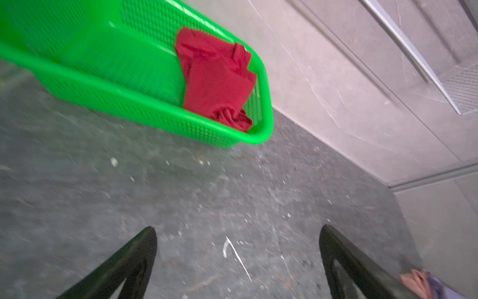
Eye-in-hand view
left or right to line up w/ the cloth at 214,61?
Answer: Left
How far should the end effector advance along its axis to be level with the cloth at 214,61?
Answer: About 0.322 m
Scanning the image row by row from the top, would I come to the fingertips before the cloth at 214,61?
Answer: No
